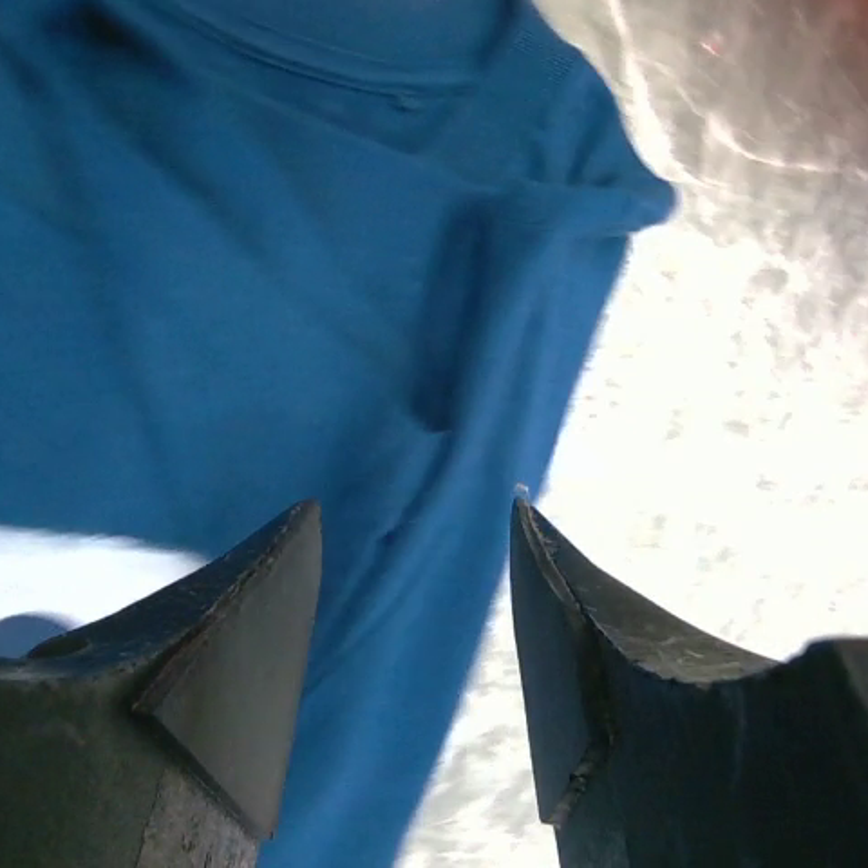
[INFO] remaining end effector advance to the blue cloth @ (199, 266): 70 mm
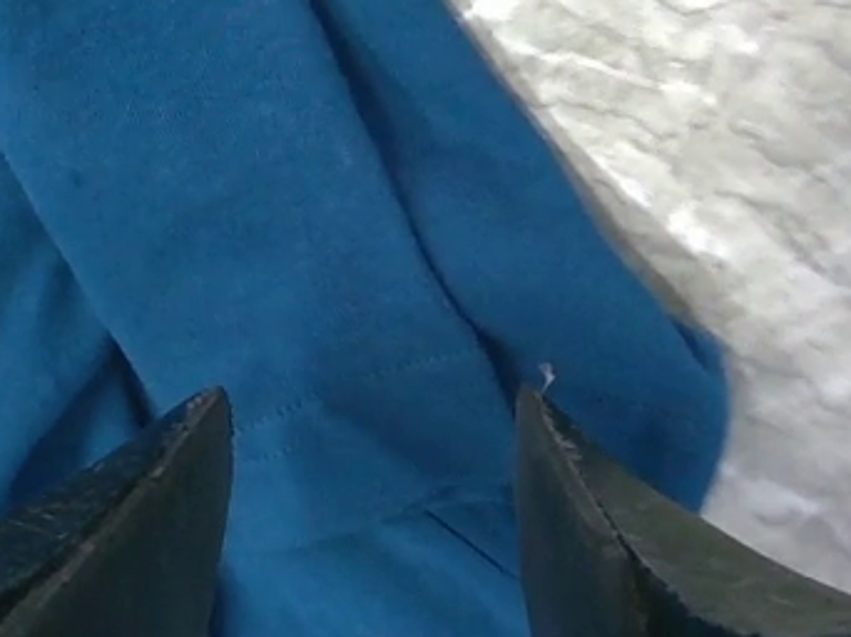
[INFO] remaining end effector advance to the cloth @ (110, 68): 44 mm
